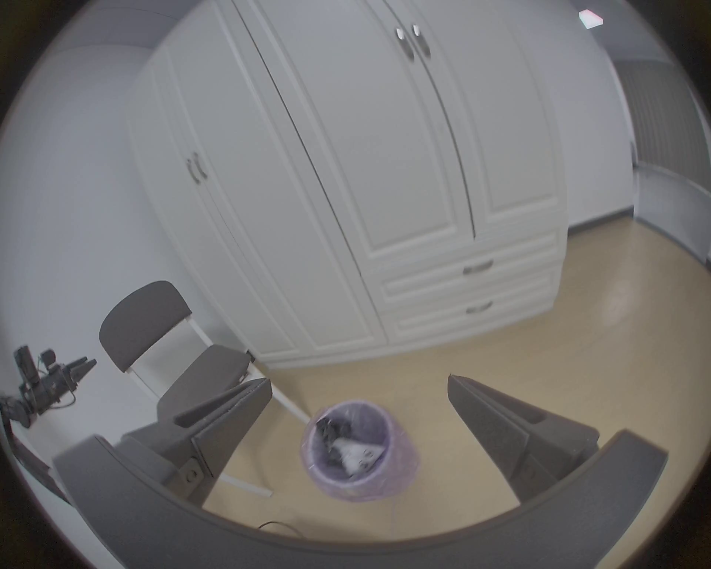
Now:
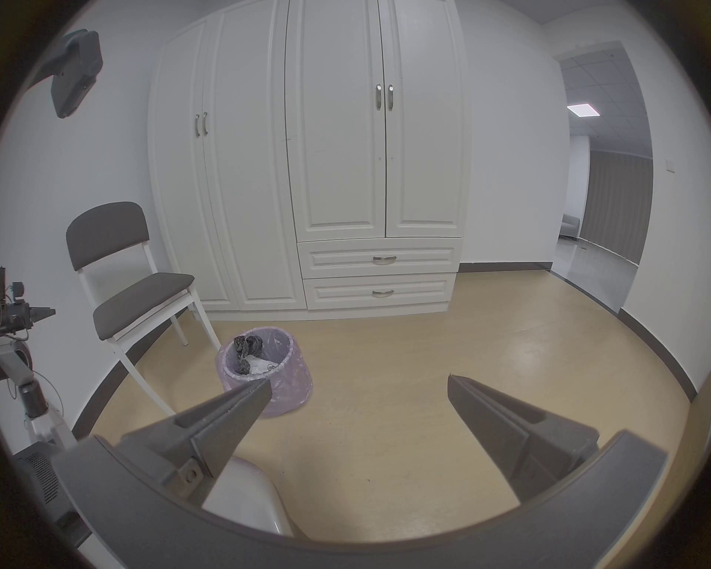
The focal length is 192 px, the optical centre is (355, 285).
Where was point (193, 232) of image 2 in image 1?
[236, 289]
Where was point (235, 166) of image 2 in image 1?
[253, 202]
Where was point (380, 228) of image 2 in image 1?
[466, 228]
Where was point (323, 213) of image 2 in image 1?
[385, 229]
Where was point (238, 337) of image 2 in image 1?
[320, 420]
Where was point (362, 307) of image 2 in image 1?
[456, 328]
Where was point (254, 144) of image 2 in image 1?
[265, 168]
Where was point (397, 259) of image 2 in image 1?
[494, 264]
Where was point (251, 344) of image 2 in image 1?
[337, 429]
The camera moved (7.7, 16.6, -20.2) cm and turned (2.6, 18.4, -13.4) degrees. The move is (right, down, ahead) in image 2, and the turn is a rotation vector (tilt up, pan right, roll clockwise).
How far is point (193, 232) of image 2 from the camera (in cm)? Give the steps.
Same point in image 1: (236, 289)
Lens distortion: too large to triangulate
Depth ≈ 77.7 cm
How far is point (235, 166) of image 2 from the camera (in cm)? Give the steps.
Same point in image 1: (253, 202)
Lens distortion: too large to triangulate
Depth ≈ 66.4 cm
